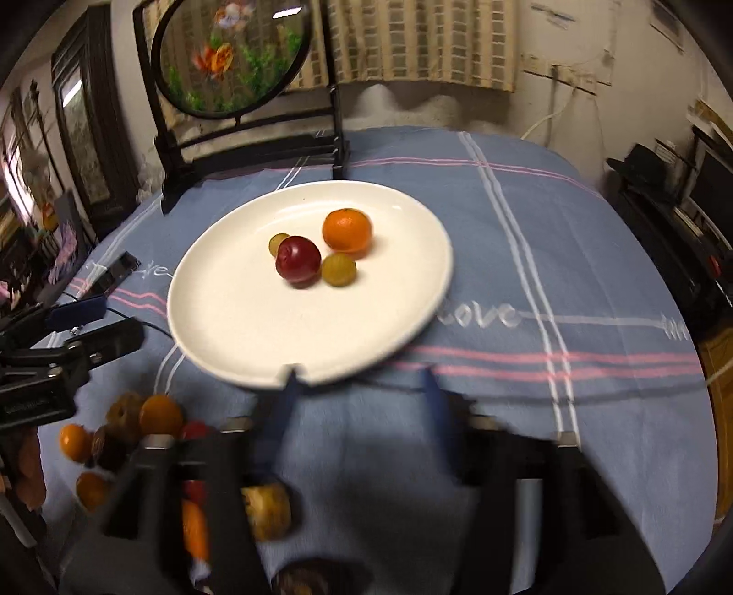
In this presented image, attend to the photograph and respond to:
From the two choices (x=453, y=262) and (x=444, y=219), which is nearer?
(x=453, y=262)

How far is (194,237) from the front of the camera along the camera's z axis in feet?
1.055

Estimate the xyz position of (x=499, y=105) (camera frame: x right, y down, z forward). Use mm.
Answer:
(497, -699, 756)

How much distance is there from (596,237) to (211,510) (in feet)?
1.305

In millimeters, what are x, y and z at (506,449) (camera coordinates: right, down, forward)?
(41, 43, 64)

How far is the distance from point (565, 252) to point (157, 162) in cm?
172.3

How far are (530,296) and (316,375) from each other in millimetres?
181

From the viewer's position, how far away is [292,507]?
12.9 centimetres

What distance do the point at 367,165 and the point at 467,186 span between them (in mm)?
163

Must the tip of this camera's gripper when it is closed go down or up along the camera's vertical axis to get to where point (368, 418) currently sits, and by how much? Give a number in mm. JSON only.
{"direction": "down", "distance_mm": 38}

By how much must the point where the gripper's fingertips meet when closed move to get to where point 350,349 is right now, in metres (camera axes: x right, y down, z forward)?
(-0.009, -0.001, 0.064)

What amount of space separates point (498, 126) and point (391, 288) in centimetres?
98.8

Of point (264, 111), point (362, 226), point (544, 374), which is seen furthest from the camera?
point (264, 111)

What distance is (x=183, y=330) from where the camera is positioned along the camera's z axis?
19.2cm

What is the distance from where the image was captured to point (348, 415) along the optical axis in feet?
0.550

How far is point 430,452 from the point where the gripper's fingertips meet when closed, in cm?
6.9

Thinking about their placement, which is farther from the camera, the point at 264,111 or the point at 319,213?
the point at 264,111

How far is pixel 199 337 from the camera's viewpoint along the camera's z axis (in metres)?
0.200

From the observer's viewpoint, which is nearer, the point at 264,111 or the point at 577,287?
the point at 577,287

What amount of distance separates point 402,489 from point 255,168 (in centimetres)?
53.8

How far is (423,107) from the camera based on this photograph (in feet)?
2.754

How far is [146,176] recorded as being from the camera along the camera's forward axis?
1.113 meters

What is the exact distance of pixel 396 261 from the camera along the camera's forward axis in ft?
0.819

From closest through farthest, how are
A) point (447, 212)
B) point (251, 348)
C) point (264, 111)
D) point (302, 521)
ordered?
point (302, 521), point (251, 348), point (447, 212), point (264, 111)

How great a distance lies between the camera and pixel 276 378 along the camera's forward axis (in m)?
0.156

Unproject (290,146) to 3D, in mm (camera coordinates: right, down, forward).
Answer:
(-120, -256, 413)

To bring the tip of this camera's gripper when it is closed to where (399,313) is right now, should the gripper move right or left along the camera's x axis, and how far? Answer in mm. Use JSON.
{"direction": "right", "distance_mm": 26}
